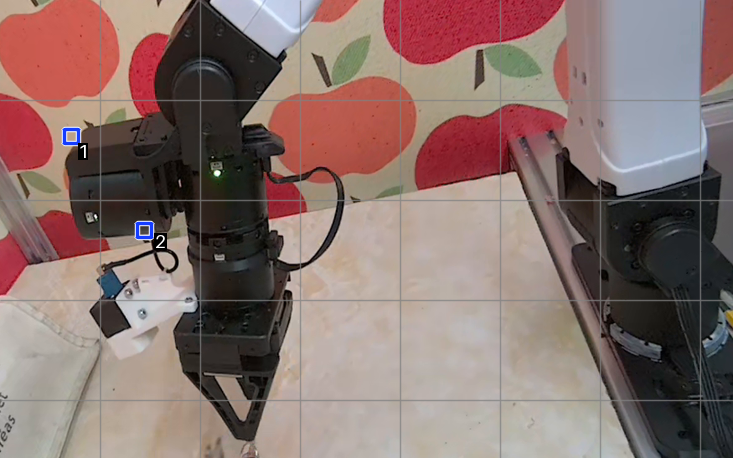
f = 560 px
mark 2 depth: 33.3 centimetres
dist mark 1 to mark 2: 52.0 centimetres
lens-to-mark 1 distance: 74.4 centimetres
